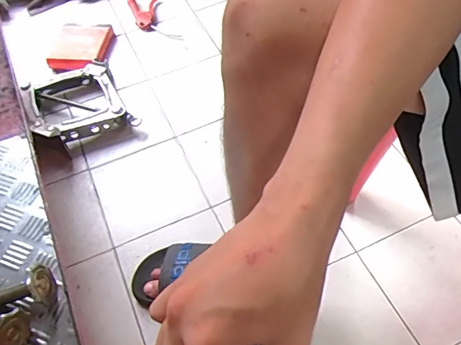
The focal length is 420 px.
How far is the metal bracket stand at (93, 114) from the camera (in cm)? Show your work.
Edge pixels: (19, 86), (141, 121)
Physical span ~ 28.1 cm
Span in the image = sqrt((141 - 19)**2 + (121 - 86)**2) = 127 px
Distance = focal length * physical span / span in the image = 420 * 28.1 / 127 = 92.9 cm
